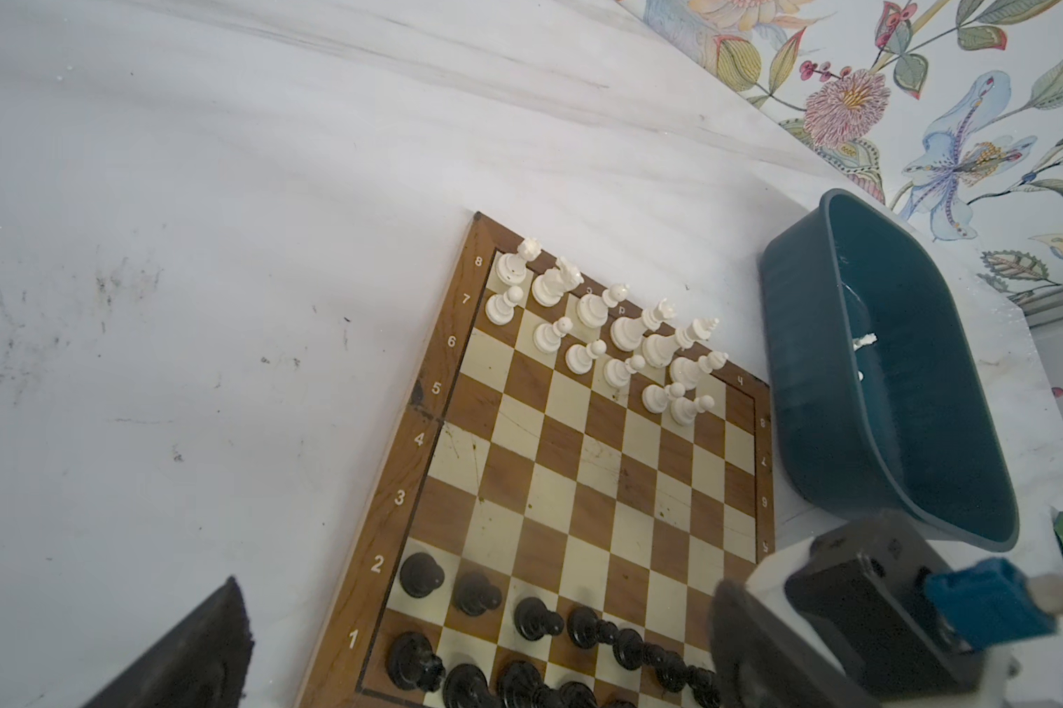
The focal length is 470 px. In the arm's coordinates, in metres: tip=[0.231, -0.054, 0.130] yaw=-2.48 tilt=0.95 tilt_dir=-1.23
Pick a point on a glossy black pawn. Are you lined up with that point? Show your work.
Glossy black pawn: pixel (419, 574)
Spot straight below the gripper: (362, 591)
Error right in the picture ≈ 0.021 m
Error up in the picture ≈ 0.006 m
Picture right, in the arm's axes = (cos(yaw), sin(yaw)) = (cos(-2.48), sin(-2.48)) = (-0.789, -0.614)
Picture up, in the arm's axes = (-sin(yaw), cos(yaw)) = (0.614, -0.789)
Move = error right * picture right + error up * picture up = 0.021 * (-0.789, -0.614) + 0.006 * (0.614, -0.789) = (-0.013, -0.018) m
Target = tip + move = (0.231, -0.054) + (-0.013, -0.018) = (0.218, -0.072) m
Distance to move = sqrt((-0.013)^2 + (-0.018)^2) = 0.022 m
Lined up (within 0.02 m)? 0.022 >= 0.02, so no
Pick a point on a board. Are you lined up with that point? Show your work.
Board: pixel (606, 507)
Spot straight below the gripper: (362, 591)
Error right in the picture ≈ 0.123 m
Error up in the picture ≈ 0.035 m
Picture right, in the arm's axes = (cos(yaw), sin(yaw)) = (cos(-2.48), sin(-2.48)) = (-0.789, -0.614)
Picture up, in the arm's axes = (-sin(yaw), cos(yaw)) = (0.614, -0.789)
Move = error right * picture right + error up * picture up = 0.123 * (-0.789, -0.614) + 0.035 * (0.614, -0.789) = (-0.076, -0.103) m
Target = tip + move = (0.231, -0.054) + (-0.076, -0.103) = (0.155, -0.157) m
Distance to move = sqrt((-0.076)^2 + (-0.103)^2) = 0.128 m
Lined up (within 0.02 m)? 0.128 >= 0.02, so no
